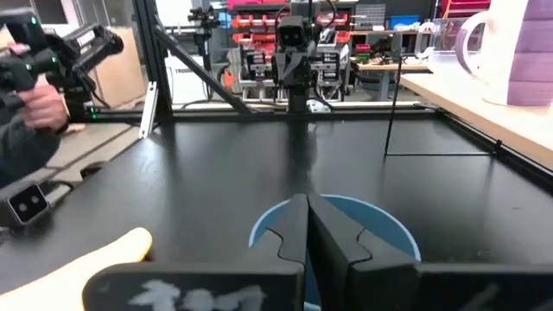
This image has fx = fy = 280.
Give the straight-line distance between the blue cup and the tool tip. Answer: 7.5 centimetres
What is the mug seen at column 513, row 72's position relative to the fingertips, in the tool frame? Answer: 21.3 centimetres right, 3.8 centimetres up and 17.9 centimetres forward
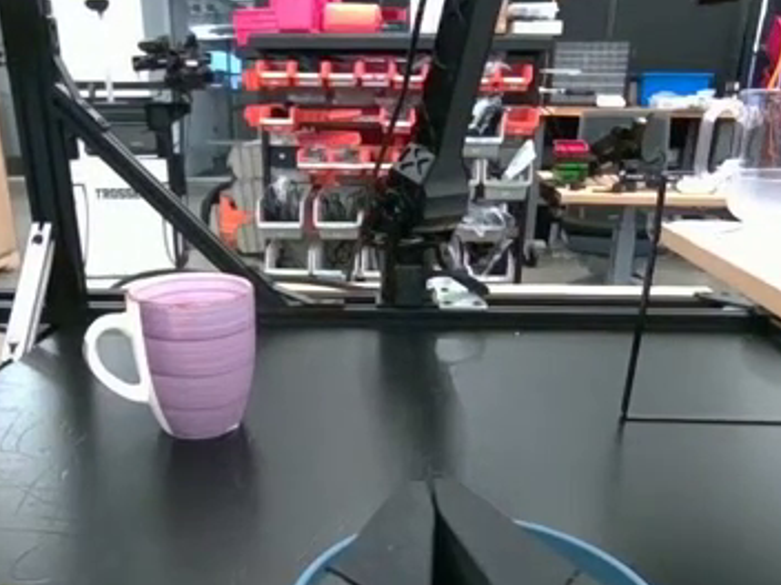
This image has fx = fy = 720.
Give the straight-line distance between the small handle seen at column 123, row 324 and the tool tip. Answer: 43.5 centimetres
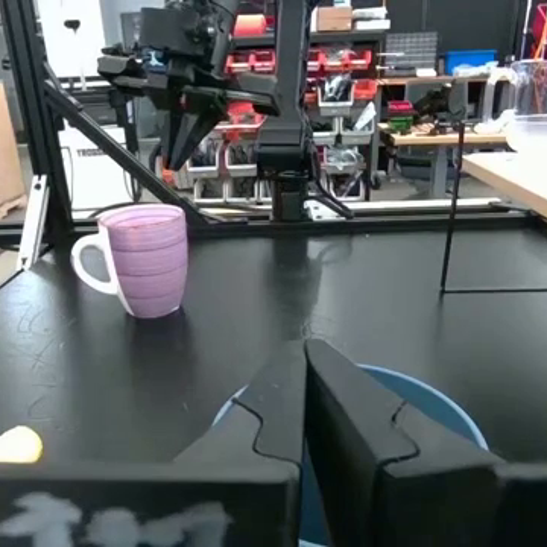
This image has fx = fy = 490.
Give the straight-line distance between the light purple mug and the tool tip. Answer: 39.1 centimetres
